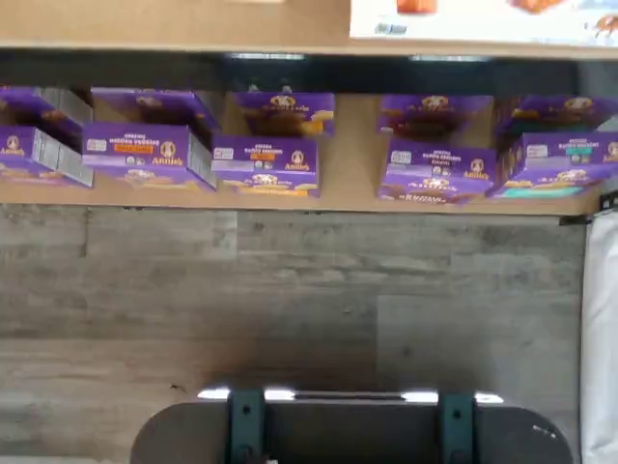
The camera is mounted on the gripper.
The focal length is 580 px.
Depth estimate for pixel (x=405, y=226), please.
approx. 1010 mm

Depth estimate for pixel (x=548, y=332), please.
approx. 987 mm

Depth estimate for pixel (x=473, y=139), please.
approx. 940 mm

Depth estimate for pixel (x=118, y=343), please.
approx. 1016 mm

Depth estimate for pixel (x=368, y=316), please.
approx. 1002 mm

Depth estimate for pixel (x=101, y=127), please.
approx. 766 mm

